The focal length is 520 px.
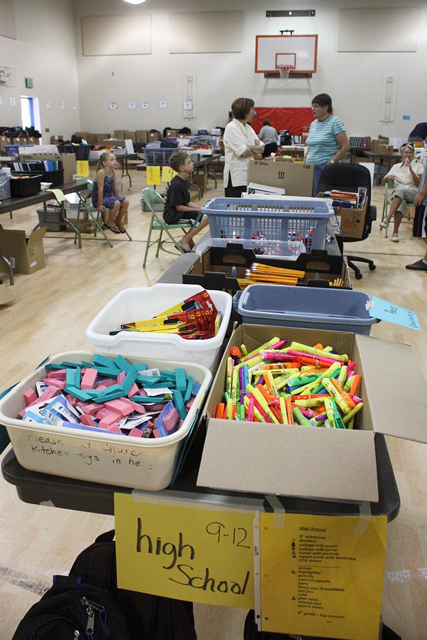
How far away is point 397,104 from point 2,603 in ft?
49.0

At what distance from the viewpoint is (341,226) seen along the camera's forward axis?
14.7 ft

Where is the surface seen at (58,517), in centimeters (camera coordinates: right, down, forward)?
(-59, 75, 196)

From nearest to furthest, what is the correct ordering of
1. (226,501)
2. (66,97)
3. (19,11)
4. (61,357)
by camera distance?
(226,501)
(61,357)
(19,11)
(66,97)

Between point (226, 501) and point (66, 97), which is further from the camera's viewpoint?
point (66, 97)

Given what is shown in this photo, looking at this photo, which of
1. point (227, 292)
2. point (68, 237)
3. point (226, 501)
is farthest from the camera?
point (68, 237)

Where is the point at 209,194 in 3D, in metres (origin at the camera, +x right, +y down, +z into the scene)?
(-0.07, -2.51, 10.31)

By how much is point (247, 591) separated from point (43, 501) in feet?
1.46

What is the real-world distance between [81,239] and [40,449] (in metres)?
5.71

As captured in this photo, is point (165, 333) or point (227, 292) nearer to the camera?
point (165, 333)

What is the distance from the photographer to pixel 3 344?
3436 millimetres

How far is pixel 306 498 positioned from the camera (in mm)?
966

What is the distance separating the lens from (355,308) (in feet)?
5.37

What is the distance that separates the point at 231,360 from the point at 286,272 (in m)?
0.86

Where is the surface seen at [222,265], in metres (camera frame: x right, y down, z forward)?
(0.04, -0.24, 2.26)

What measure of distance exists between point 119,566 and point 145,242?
5.56m

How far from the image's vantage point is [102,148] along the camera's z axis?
10555 millimetres

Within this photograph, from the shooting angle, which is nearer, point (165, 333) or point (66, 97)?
point (165, 333)

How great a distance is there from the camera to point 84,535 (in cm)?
186

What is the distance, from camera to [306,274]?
7.10ft

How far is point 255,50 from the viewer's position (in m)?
14.1

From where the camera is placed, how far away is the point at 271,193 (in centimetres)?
350

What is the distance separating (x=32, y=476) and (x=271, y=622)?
0.55 m
